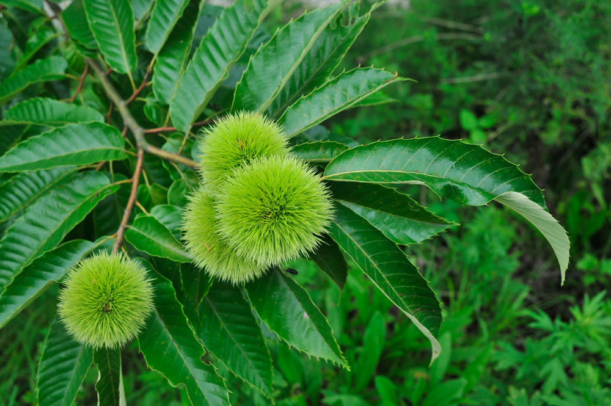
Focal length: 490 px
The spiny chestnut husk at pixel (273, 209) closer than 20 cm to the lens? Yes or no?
no
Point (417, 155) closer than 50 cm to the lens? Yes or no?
yes
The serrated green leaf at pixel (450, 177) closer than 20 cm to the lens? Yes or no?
no
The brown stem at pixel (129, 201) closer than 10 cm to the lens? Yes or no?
no
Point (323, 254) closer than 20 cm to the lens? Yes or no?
no
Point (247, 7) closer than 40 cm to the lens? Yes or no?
yes
